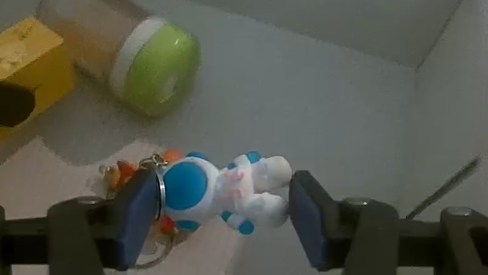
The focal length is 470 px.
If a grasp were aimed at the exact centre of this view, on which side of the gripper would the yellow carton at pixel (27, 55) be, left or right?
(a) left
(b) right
(a) left
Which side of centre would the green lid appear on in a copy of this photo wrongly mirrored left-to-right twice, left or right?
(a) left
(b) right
(a) left
